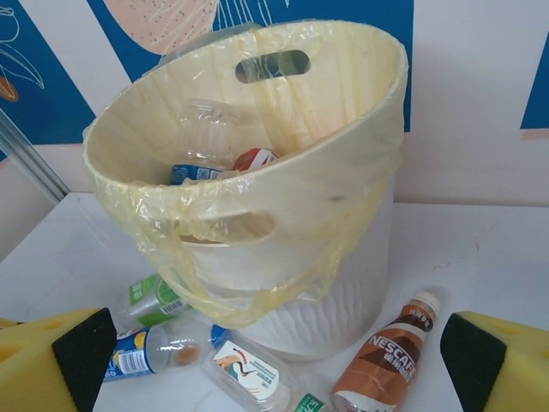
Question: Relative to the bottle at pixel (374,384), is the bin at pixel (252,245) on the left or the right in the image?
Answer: left

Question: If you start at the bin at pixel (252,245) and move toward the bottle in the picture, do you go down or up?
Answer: down

